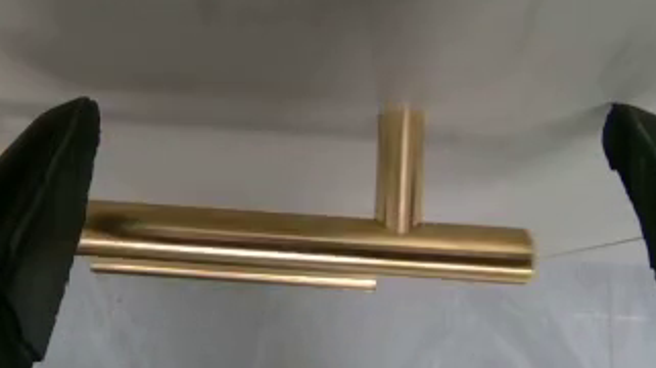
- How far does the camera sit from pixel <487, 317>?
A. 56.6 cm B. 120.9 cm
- A
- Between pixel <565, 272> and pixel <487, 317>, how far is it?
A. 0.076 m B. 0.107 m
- A
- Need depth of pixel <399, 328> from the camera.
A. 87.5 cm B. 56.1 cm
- B
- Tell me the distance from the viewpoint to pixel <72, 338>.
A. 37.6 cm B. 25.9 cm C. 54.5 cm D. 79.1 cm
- C
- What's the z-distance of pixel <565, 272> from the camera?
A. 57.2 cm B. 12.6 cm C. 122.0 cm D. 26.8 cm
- A
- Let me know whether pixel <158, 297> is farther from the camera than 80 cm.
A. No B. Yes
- A
